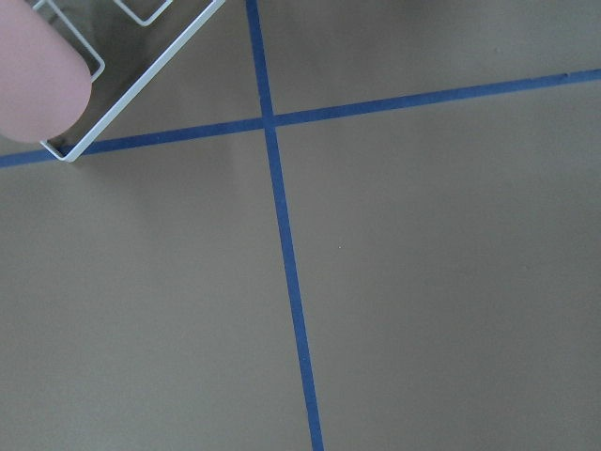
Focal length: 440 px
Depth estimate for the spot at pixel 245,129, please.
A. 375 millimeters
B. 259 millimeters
A. 375 millimeters
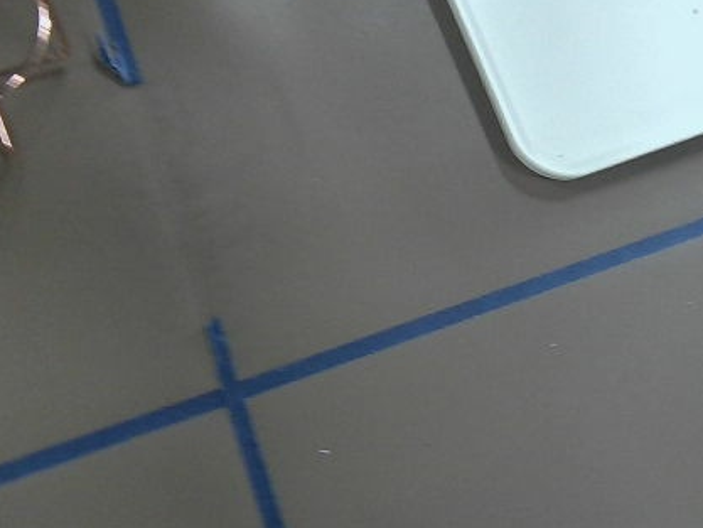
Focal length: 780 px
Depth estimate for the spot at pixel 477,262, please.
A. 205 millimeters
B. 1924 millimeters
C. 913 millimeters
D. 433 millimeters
D. 433 millimeters
